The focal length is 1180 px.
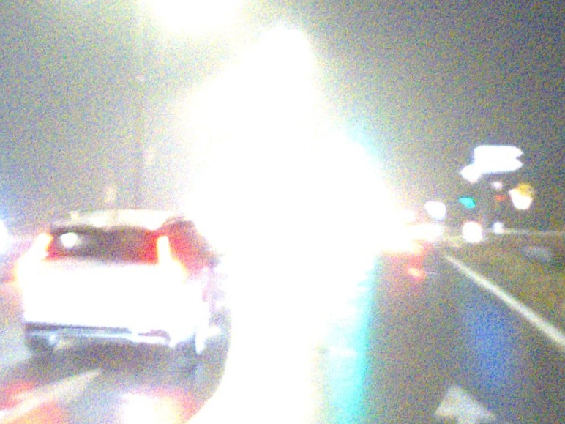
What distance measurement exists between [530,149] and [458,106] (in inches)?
186

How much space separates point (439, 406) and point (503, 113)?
5997cm

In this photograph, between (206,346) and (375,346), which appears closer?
(206,346)

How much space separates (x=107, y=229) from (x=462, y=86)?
58.8 metres

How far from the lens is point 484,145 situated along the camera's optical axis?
225 feet

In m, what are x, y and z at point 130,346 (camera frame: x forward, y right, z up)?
(10.93, -1.40, -1.18)

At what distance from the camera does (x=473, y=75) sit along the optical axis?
68.2 metres

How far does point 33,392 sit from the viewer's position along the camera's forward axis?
9.70 m

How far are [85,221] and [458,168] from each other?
58.5 m

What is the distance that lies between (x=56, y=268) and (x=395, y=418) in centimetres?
363

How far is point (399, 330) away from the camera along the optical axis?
16539mm

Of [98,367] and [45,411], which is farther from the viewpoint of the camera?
[98,367]

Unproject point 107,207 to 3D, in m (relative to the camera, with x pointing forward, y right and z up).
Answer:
(10.98, -1.62, 0.04)

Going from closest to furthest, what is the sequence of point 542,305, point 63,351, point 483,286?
point 63,351 < point 542,305 < point 483,286

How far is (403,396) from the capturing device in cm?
1043

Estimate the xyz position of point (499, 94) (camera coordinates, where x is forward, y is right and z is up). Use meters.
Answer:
(68.23, 12.53, 6.48)

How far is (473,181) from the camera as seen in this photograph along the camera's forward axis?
70.4 m

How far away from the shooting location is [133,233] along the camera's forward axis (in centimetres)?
1118

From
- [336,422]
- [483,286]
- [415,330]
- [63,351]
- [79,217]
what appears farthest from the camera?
[483,286]

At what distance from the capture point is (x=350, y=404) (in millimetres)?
9737

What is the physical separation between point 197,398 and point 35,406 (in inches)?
55.9

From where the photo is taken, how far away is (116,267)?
35.9 feet

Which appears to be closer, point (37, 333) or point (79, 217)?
point (37, 333)
